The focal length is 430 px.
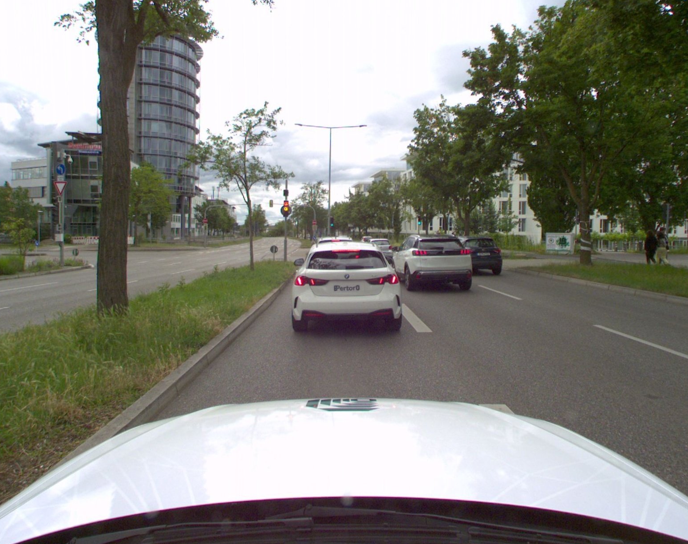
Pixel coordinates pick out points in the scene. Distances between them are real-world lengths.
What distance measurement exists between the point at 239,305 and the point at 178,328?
2.34m

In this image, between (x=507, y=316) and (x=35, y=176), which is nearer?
(x=507, y=316)

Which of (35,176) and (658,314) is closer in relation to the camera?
(658,314)

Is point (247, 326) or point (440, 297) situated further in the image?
point (440, 297)

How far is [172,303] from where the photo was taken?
769 cm

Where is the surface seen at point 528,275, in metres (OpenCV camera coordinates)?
(6.91, 0.07, 16.36)

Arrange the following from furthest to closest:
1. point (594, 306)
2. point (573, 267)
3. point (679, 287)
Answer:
point (573, 267), point (679, 287), point (594, 306)

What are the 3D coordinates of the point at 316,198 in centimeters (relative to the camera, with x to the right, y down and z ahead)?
(-495, -1293, 7524)

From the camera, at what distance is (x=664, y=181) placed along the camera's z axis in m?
29.4

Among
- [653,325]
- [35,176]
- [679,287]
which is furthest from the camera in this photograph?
[35,176]

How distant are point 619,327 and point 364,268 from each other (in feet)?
14.0

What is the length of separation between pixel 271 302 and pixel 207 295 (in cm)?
156

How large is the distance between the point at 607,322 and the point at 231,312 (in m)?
6.67

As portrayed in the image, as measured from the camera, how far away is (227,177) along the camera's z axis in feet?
49.9

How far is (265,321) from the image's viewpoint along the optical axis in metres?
7.97

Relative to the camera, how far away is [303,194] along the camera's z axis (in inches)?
3085

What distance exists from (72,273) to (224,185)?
10209mm

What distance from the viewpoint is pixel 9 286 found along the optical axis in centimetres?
1489

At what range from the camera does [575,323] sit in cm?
754

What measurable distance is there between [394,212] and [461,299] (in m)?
55.4

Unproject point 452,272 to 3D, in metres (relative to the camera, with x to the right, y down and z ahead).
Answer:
(2.79, -0.02, 11.17)

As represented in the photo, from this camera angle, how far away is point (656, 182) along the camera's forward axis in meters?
29.4

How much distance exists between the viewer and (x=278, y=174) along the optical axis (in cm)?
1548
